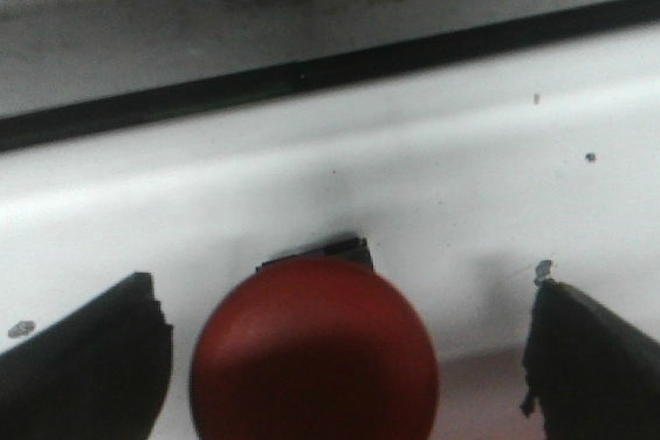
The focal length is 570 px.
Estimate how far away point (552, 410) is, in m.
0.101
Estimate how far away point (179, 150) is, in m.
0.169
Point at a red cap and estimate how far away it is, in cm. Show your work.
Location: (314, 376)
Edge pixels: (191, 365), (437, 365)
Size in the image = 437 - 191 = 246 px
True size: about 3.9 cm
Depth = focal length * true size / size in the image = 570 * 3.9 / 246 = 9.0 cm
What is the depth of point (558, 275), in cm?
16.4
